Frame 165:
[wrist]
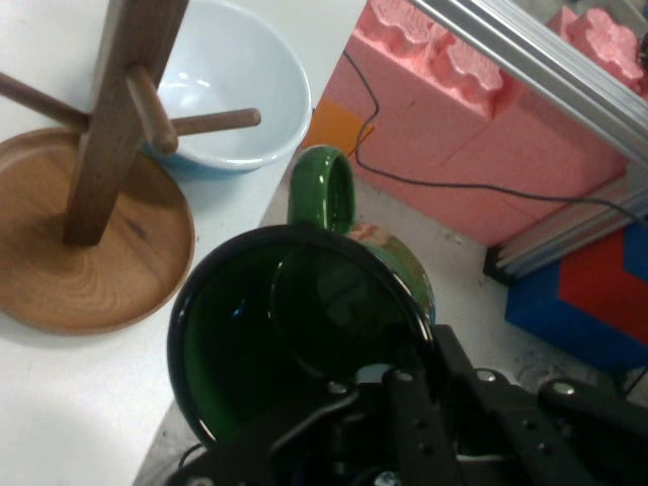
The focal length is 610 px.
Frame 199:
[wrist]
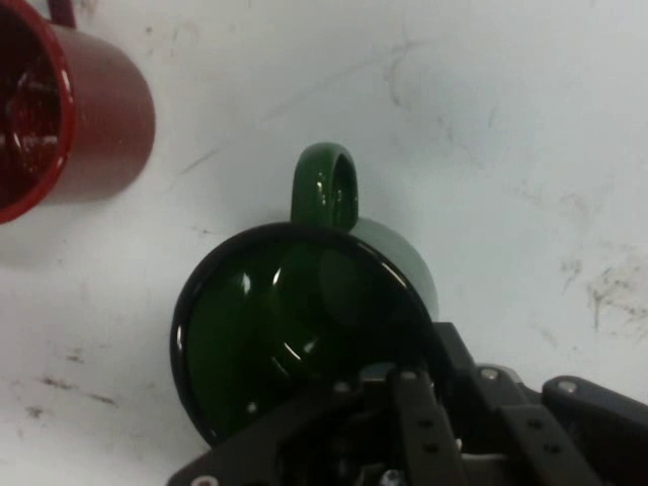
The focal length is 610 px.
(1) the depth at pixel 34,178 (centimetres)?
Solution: 34.3 centimeters
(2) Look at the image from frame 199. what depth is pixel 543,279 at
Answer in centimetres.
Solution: 30.3 centimeters
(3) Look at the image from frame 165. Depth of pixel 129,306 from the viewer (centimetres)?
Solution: 41.0 centimeters
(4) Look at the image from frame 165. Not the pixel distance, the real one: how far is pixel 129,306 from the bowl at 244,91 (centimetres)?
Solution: 20.4 centimeters
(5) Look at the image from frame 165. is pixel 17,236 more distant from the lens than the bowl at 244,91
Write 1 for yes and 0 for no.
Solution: 0
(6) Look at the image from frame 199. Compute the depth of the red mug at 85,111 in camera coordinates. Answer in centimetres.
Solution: 25.6 centimeters
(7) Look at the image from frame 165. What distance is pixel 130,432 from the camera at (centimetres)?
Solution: 38.7 centimeters
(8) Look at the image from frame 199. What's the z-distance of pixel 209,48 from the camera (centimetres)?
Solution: 31.9 centimeters
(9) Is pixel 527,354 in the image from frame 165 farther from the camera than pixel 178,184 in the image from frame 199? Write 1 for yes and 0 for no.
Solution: 1
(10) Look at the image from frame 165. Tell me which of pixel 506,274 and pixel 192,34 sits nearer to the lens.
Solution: pixel 192,34
